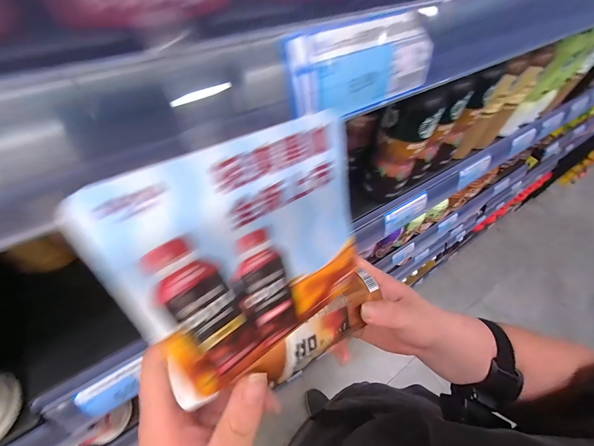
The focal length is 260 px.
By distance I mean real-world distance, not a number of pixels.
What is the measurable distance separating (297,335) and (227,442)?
0.069 m

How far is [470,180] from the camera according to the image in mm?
417

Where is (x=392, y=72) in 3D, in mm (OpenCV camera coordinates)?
(47, -75, 129)

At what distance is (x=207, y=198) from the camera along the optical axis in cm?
7.3

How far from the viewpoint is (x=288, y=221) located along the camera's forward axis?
9.4 cm

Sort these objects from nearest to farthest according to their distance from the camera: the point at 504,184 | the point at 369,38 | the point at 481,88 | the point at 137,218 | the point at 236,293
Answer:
1. the point at 137,218
2. the point at 236,293
3. the point at 369,38
4. the point at 481,88
5. the point at 504,184

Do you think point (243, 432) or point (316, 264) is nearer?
point (316, 264)

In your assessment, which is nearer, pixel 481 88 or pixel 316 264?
pixel 316 264

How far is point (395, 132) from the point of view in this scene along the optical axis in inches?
10.50

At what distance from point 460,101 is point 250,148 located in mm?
284

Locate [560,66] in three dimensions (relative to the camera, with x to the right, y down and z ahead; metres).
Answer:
(0.353, -0.209, 0.346)

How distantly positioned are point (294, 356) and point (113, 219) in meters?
0.147

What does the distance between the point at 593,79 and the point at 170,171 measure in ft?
2.742

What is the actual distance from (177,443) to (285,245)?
148mm

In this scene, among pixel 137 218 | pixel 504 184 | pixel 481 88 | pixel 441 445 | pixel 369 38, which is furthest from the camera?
pixel 504 184

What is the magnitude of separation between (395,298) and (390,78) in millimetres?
200

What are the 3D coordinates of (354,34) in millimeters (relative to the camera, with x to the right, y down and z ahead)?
(24, -79, 108)

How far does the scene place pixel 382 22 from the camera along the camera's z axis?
114mm

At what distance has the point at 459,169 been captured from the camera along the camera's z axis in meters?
0.392

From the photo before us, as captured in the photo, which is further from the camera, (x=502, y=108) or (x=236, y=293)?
(x=502, y=108)

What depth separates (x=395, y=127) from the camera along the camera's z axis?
0.864ft

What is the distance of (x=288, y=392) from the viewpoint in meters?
1.299

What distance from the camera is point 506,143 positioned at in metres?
0.440
